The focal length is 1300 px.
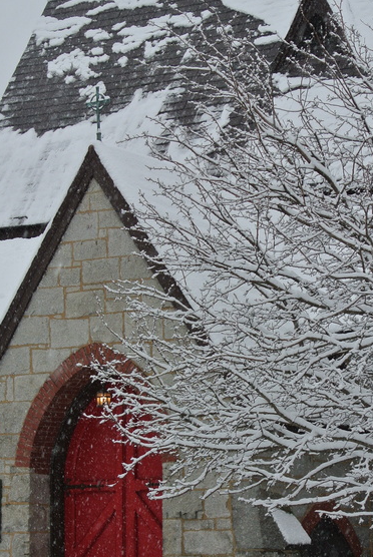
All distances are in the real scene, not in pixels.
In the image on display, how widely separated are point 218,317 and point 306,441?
1.43 meters

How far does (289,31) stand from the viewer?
16.9 metres

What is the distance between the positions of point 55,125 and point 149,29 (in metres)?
1.99

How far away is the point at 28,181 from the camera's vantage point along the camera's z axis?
1835cm

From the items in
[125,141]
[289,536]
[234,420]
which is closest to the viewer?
[234,420]

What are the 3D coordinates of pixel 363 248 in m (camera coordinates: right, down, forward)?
(1.34, -0.22, 9.86)

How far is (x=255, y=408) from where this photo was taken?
10.2 meters

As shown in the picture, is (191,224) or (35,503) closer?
(191,224)

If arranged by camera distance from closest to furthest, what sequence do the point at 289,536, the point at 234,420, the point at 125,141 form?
the point at 234,420
the point at 289,536
the point at 125,141

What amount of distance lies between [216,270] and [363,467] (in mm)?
2116

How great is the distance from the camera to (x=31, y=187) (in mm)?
18258

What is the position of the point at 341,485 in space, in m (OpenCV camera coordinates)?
(1.37, 1.82, 11.38)

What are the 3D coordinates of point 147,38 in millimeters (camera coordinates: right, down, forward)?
(-570, -3529, 19265)

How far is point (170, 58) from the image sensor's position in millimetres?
18706

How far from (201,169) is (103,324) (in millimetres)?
2862

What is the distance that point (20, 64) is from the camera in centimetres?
2040

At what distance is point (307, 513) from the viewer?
1326 centimetres

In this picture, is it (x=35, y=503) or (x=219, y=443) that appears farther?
(x=35, y=503)

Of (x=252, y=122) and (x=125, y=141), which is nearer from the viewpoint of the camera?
(x=252, y=122)

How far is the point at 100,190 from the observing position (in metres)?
13.6

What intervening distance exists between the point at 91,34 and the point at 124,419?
26.0 feet

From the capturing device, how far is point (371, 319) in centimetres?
994

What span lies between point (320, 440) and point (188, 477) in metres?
2.58
